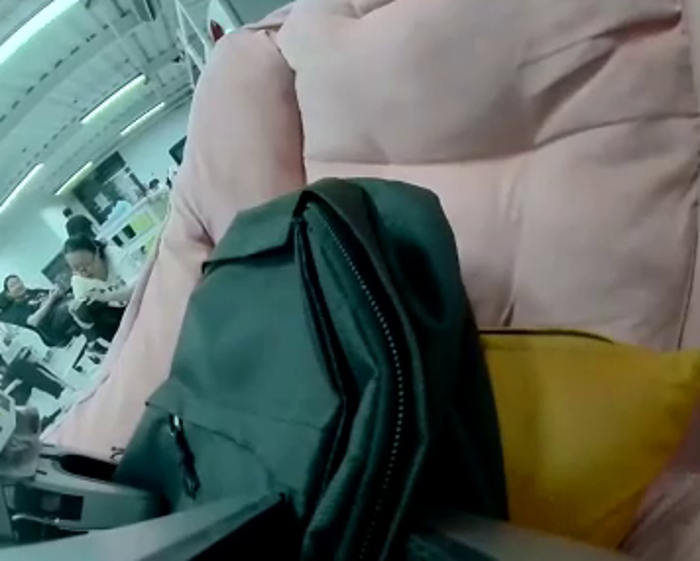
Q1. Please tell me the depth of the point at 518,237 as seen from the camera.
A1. About 204 mm.

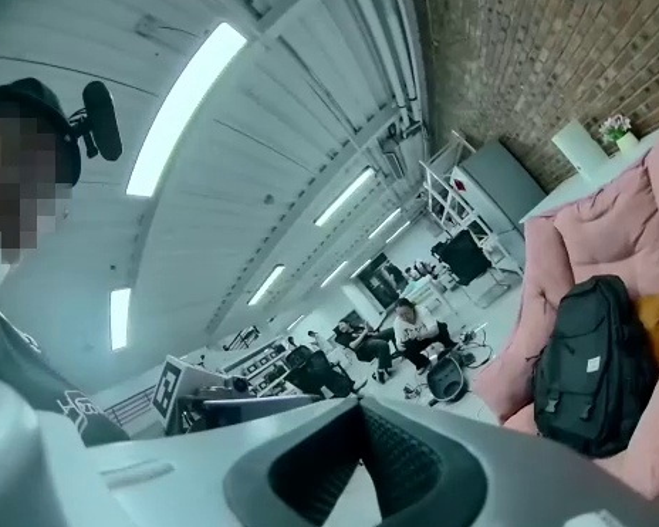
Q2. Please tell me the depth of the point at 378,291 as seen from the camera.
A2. About 4298 mm.

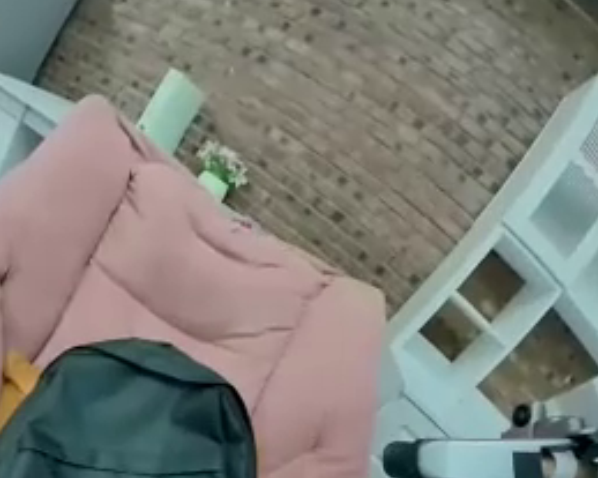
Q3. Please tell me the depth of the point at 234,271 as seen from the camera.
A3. About 532 mm.

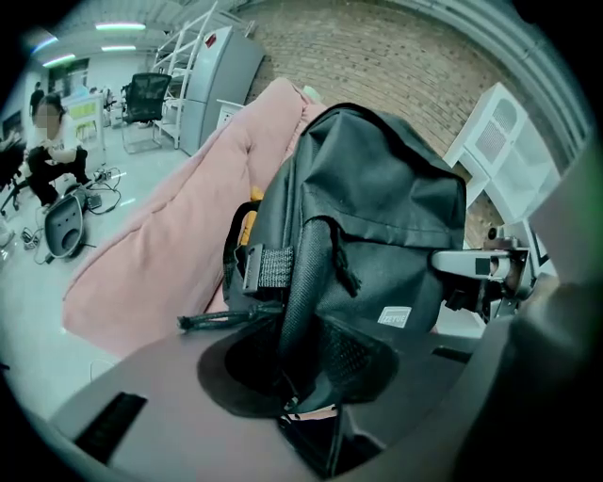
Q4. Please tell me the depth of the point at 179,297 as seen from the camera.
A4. About 134 mm.

